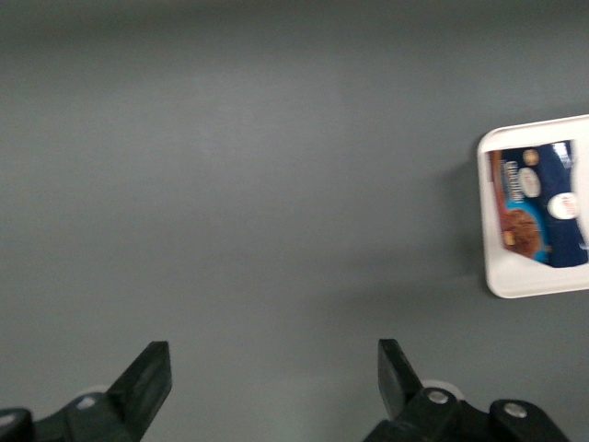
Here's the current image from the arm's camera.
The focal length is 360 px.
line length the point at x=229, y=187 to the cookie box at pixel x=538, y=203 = 43 cm
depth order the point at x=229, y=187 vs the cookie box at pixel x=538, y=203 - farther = the point at x=229, y=187
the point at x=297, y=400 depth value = 62 cm
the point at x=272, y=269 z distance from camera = 59 cm
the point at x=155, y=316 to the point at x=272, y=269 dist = 22 cm
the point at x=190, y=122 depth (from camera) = 55 cm
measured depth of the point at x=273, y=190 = 57 cm
